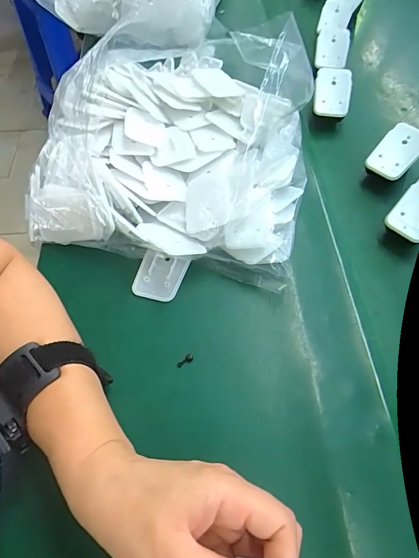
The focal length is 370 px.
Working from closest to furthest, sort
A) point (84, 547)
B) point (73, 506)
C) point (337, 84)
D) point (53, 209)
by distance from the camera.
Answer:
point (73, 506), point (84, 547), point (53, 209), point (337, 84)

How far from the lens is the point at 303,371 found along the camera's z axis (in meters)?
0.293

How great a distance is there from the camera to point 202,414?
285mm

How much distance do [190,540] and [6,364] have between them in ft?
0.511

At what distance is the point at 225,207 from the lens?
32.5 cm

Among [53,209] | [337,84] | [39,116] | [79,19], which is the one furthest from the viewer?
[39,116]

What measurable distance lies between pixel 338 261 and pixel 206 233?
0.428 ft

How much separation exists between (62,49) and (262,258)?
118.0cm

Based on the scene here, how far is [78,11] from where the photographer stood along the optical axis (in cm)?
55.0

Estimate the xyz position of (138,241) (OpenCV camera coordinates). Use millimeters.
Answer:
(-68, -35, 350)

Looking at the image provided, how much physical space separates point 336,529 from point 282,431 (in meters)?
0.070

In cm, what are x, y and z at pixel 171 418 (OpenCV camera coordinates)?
(-3.0, 11.1, 28.6)

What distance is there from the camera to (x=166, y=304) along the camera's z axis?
0.335 m

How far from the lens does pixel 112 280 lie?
354 mm

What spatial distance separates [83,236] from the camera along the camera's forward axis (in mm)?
355

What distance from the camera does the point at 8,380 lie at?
0.233m

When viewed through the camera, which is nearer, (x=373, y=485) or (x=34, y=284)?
(x=373, y=485)

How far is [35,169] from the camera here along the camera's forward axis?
372mm

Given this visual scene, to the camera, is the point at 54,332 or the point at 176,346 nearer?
the point at 54,332

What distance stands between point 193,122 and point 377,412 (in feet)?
1.162

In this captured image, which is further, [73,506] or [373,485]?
[373,485]

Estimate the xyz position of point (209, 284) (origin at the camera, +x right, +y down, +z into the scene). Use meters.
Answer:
(0.000, 0.006, 0.341)

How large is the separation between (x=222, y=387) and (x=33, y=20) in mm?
1371
